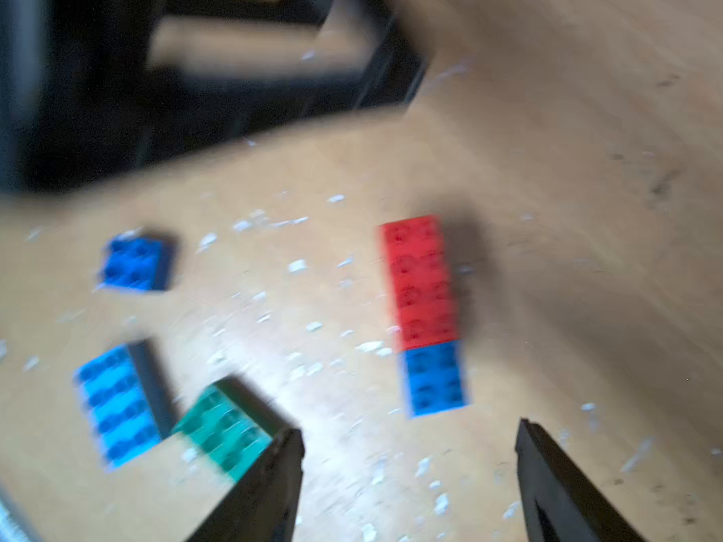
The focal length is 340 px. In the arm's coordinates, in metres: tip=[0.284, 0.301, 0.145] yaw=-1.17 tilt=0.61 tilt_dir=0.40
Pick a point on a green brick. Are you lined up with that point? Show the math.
Green brick: pixel (218, 425)
Going straight down, the gripper lands at: (402, 383)
Error right in the picture ≈ -0.114 m
Error up in the picture ≈ -0.032 m
Picture right, in the arm's axes = (cos(yaw), sin(yaw)) = (cos(-1.17), sin(-1.17)) = (0.390, -0.921)
Picture up, in the arm's axes = (-sin(yaw), cos(yaw)) = (0.921, 0.390)
Move = error right × picture right + error up × picture up = -0.114 × (0.390, -0.921) + (-0.032) × (0.921, 0.390) = (-0.074, 0.093) m
New position = tip + move = (0.284, 0.301) + (-0.074, 0.093) = (0.210, 0.394) m
Distance to move = √((-0.074)² + 0.093²) = 0.119 m
Lined up (within 0.02 m)? 0.119 ≥ 0.02, so no
